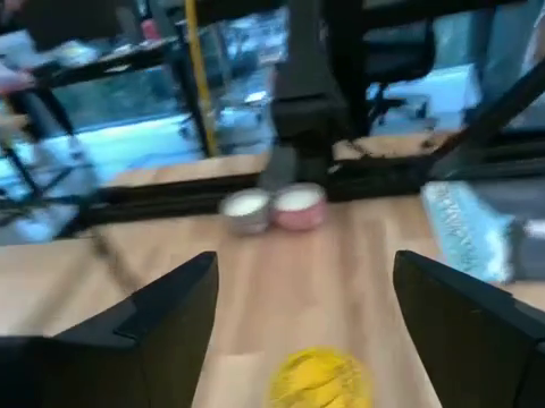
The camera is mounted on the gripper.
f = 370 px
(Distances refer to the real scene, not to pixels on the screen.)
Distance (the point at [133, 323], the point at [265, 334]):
0.29 metres
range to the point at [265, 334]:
0.34 metres
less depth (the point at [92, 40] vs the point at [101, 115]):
The point at [92, 40]
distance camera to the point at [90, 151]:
3.21 metres
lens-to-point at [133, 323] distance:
0.06 metres
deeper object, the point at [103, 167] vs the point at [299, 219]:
The point at [103, 167]
